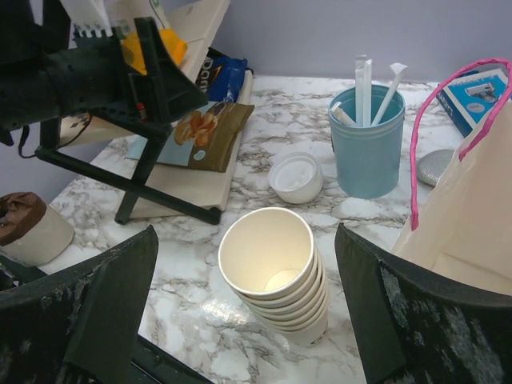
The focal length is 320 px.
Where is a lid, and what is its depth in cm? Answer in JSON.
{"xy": [294, 171], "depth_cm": 58.2}
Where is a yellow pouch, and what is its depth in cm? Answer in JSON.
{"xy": [177, 47], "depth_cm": 45.7}
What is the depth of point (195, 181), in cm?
68.8
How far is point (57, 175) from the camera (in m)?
0.815
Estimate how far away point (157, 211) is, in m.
0.644
